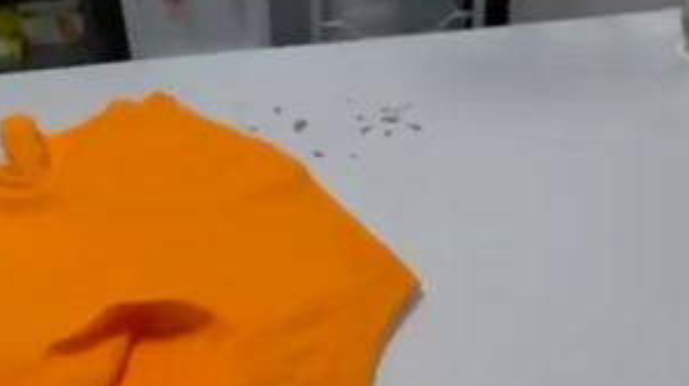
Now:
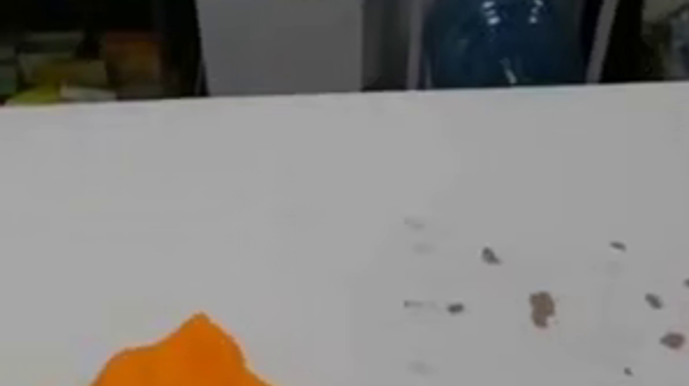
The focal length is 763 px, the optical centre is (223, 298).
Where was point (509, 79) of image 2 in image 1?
hidden
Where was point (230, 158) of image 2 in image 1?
[130, 85]
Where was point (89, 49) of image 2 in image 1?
hidden
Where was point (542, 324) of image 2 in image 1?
[298, 133]
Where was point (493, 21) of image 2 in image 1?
hidden
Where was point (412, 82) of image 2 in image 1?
hidden
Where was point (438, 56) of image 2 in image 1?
hidden
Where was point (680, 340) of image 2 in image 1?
[370, 132]
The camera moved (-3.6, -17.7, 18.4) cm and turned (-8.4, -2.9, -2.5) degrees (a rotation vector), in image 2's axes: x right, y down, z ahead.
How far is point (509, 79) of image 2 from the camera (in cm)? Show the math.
Same point in image 1: hidden, so can't triangulate
Estimated depth ≈ 137.2 cm
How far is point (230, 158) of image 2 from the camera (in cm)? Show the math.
Same point in image 1: (130, 85)
Lens distortion: small
Corrected for the turn = (130, 85) rotated by (8.4, 2.9, 2.5) degrees = (177, -44)
Shift in y = -44 − 158 = -202 px
Pixels from centre = -44 − 298 = -342 px
Depth = (focal length × move down − pixels from centre × move ahead) ÷ shift = (763 × (-17.7) − (-342) × 18.4) ÷ (-202) = (-13505.1 − (-6292.8)) ÷ (-202) = -7212.3 ÷ (-202) = 35.7 cm
